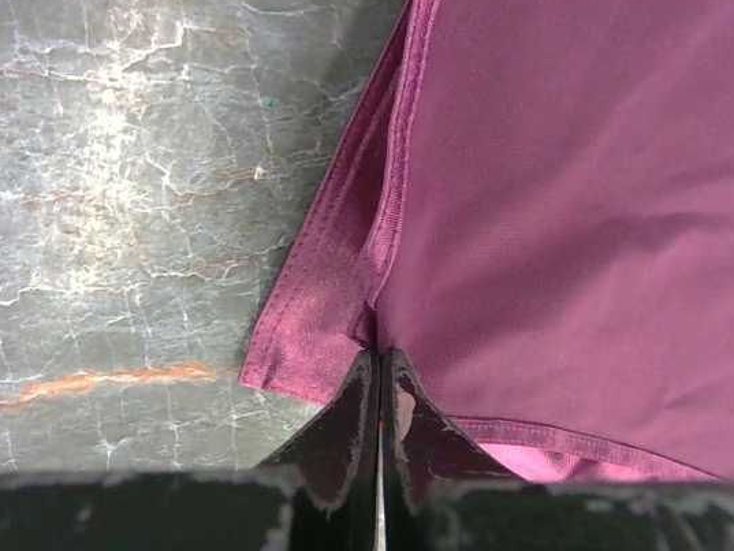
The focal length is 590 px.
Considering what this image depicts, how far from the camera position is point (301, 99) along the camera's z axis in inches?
6.15

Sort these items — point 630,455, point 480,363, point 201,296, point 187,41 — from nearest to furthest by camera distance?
1. point 187,41
2. point 201,296
3. point 480,363
4. point 630,455

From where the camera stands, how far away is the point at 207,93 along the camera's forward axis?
152mm

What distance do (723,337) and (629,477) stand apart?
0.065 m

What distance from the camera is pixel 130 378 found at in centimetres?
17.8

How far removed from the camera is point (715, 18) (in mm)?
168

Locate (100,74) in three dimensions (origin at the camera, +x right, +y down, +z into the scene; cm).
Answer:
(-6.4, -4.9, 14.6)

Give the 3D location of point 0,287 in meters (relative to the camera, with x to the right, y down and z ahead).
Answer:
(-0.098, 0.003, 0.161)

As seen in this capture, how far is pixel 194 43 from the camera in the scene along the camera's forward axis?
0.482ft

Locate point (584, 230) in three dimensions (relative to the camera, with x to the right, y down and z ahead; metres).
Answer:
(0.069, -0.014, 0.186)

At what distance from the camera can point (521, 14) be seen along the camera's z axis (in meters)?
0.159

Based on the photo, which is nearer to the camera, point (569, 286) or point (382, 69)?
point (382, 69)

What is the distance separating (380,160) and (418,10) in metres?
0.039

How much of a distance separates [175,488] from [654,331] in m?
0.207

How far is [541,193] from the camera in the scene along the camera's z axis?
0.587 ft

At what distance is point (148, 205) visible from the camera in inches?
6.29

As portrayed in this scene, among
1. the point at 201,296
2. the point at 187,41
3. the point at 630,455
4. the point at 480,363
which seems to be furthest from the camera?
the point at 630,455

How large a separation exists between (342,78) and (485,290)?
0.078 m

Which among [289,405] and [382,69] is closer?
[382,69]

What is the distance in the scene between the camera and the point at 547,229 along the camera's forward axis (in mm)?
184

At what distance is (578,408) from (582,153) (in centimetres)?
9.3

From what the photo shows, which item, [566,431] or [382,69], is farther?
[566,431]

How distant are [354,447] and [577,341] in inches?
5.40
